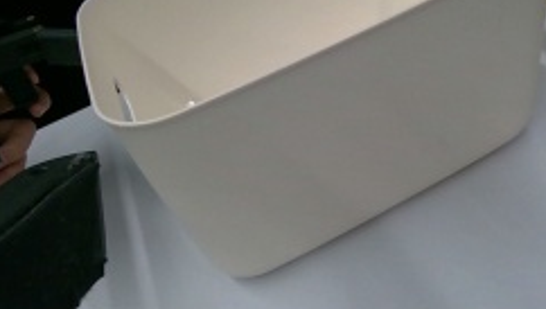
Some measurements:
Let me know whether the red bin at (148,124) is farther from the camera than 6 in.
I don't see any red bin in this image.
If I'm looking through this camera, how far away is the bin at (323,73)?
I'd say 8.6 in.
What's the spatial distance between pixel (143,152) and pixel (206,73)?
Somewhere around 7.5 in.
